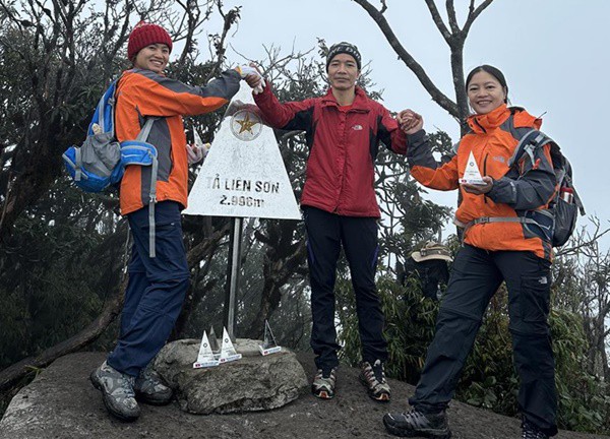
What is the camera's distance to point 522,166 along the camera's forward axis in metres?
3.28

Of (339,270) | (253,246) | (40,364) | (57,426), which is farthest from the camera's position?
(253,246)

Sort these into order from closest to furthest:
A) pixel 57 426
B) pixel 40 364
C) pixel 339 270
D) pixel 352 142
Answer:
1. pixel 57 426
2. pixel 352 142
3. pixel 40 364
4. pixel 339 270

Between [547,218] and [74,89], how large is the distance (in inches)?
280

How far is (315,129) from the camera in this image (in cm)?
419

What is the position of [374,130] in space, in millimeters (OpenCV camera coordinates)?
(486, -621, 4156)

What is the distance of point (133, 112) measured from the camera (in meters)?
3.47

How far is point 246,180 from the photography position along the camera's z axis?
4.32 m

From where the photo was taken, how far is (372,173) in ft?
13.5

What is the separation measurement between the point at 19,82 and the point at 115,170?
24.3ft

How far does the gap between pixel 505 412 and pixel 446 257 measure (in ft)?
5.04

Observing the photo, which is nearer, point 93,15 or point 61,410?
point 61,410

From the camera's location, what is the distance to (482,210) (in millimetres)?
3344

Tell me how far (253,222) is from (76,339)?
6.74 meters

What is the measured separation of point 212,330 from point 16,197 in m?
4.69

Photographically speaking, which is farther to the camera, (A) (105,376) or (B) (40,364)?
(B) (40,364)

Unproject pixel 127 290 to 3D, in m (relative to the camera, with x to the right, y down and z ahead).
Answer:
(-1.11, 0.44, 3.74)

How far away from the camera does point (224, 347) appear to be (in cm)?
389

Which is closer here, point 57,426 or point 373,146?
point 57,426

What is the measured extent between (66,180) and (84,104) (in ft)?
11.5

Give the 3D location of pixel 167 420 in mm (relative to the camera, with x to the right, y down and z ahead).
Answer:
(-798, 1163, 3449)

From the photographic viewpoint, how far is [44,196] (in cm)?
1072

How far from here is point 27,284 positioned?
1110cm
